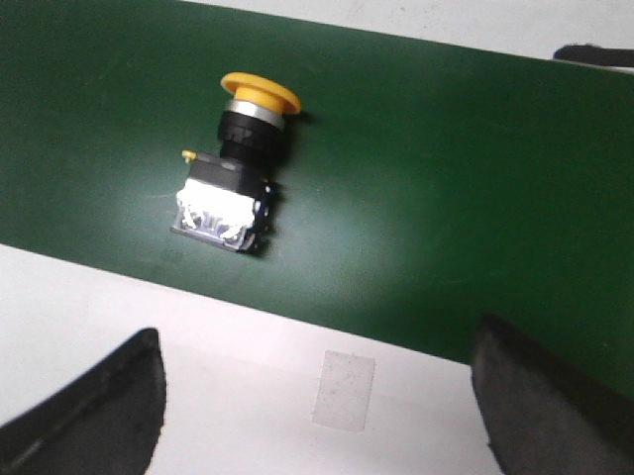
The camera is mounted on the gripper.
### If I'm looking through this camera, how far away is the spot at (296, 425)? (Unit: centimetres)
29.4 centimetres

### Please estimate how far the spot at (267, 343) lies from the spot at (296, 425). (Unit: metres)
0.050 metres

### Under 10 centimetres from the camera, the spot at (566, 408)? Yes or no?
yes

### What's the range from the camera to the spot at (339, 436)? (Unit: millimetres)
290 millimetres

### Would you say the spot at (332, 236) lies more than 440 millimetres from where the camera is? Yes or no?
no

